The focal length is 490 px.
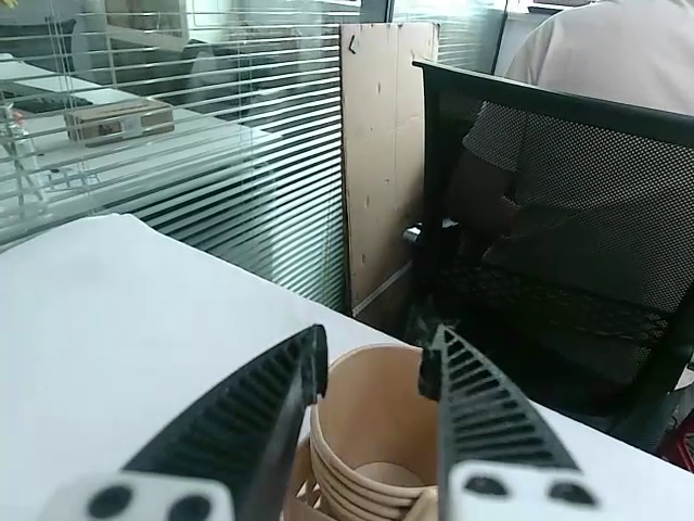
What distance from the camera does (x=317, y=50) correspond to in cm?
104.0

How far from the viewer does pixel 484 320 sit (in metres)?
0.84

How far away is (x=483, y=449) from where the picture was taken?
86 millimetres

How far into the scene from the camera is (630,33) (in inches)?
25.21

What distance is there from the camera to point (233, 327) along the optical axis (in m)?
0.53

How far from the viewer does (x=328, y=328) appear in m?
0.53

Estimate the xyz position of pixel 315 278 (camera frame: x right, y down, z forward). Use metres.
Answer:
(-0.067, 0.066, 1.285)

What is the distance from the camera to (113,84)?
0.73m

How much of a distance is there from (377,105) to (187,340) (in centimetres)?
71.5

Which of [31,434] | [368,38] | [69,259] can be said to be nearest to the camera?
[31,434]

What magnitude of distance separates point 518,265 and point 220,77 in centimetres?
59.9

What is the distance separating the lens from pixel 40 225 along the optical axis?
71.2 cm

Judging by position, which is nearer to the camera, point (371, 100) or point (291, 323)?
point (291, 323)

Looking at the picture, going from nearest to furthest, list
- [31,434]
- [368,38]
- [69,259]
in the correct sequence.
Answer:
[31,434] → [69,259] → [368,38]

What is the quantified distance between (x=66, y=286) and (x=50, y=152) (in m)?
0.24

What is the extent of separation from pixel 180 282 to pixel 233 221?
1.376 feet

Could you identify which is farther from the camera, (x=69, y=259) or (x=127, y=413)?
(x=69, y=259)

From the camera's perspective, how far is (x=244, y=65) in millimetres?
909

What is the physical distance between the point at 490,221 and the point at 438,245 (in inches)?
4.39

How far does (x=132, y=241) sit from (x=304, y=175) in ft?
1.71

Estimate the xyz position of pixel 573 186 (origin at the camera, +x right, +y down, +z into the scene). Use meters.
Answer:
(0.305, -0.088, 0.650)

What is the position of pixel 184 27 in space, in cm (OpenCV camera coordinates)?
(-25.1, -36.3, 79.7)

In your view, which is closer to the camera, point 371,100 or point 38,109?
point 38,109
